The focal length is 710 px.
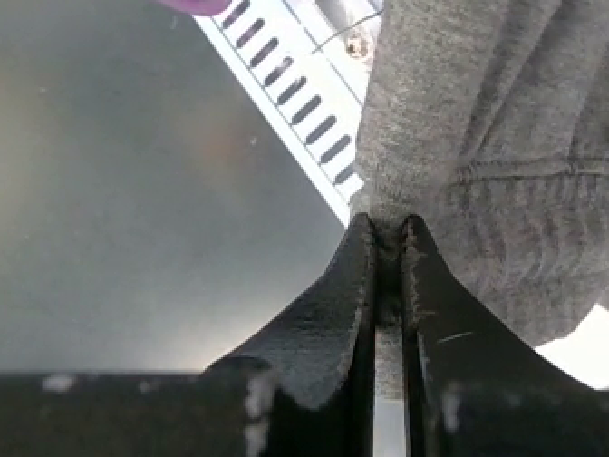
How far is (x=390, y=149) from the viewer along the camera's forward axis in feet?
0.495

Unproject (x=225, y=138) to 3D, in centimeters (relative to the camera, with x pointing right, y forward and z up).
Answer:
(-4.0, 36.5, 4.6)

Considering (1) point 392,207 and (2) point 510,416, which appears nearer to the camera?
(2) point 510,416

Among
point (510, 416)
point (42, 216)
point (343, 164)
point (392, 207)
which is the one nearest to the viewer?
point (510, 416)

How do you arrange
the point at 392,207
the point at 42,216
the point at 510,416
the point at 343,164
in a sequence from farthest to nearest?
the point at 42,216, the point at 343,164, the point at 392,207, the point at 510,416

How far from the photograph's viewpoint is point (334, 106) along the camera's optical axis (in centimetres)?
32.1

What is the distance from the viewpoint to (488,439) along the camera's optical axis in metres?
0.034

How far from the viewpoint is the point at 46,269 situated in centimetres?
43.8

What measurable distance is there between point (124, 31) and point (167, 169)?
81 mm

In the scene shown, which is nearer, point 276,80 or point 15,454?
point 15,454

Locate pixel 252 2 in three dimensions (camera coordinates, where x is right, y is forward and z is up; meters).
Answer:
(-0.024, 0.323, 0.104)

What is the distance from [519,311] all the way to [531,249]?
0.019m

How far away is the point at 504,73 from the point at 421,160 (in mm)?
33

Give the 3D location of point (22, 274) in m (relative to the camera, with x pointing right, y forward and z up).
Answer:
(-0.173, 0.449, -0.029)

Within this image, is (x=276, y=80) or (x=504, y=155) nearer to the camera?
(x=504, y=155)

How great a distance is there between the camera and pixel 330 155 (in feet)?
1.074

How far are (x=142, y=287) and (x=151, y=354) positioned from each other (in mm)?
38

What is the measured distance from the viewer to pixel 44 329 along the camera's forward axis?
443 mm

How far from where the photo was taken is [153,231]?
1.290 ft

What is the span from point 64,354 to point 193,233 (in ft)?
0.412

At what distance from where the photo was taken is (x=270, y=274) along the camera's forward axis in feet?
1.176

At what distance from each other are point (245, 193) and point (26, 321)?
0.603ft

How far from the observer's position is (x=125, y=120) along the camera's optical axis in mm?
396
